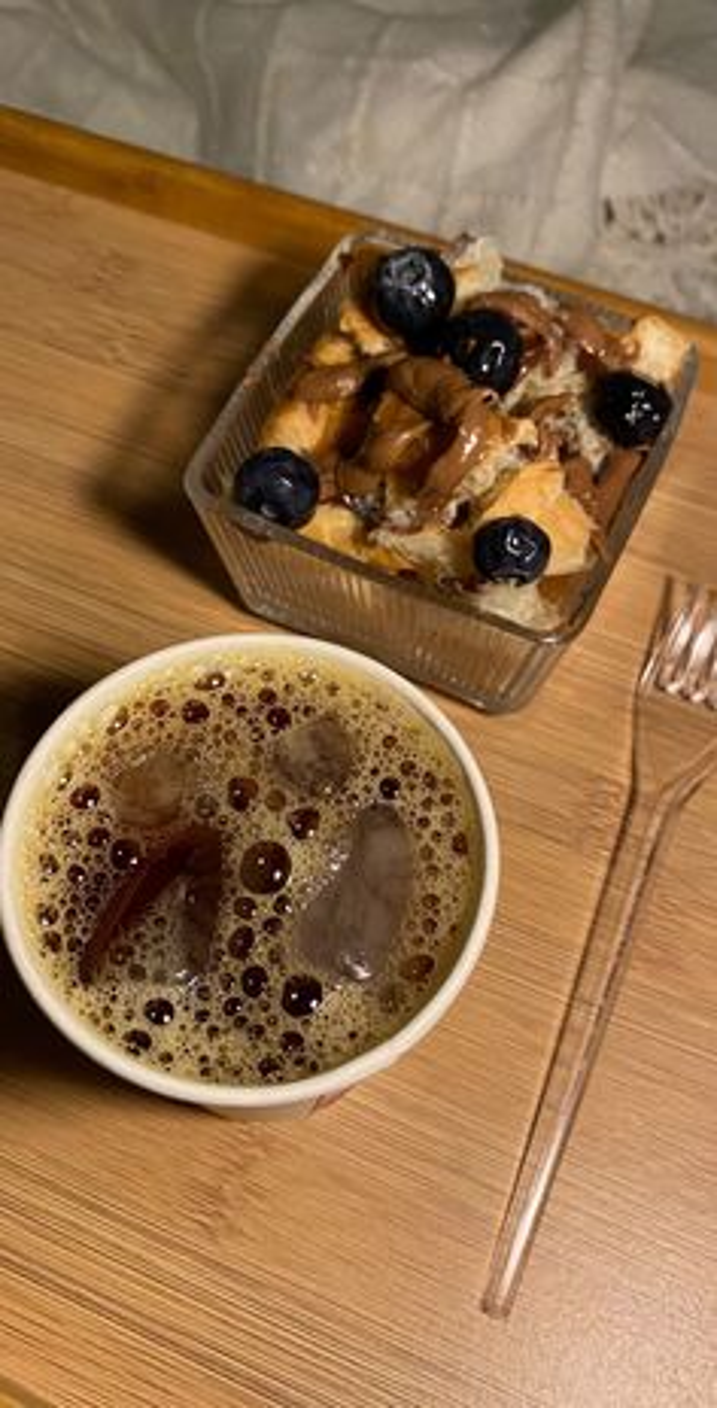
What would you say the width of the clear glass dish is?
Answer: Something like 7.7 cm.
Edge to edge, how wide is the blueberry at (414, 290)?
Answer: Best guess: 1.5 cm.
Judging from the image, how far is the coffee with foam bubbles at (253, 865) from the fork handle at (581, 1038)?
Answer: About 7.0 cm.
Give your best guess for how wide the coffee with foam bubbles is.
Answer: My estimate is 7.3 cm.
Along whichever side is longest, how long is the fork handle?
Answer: I'd guess 9.4 cm.
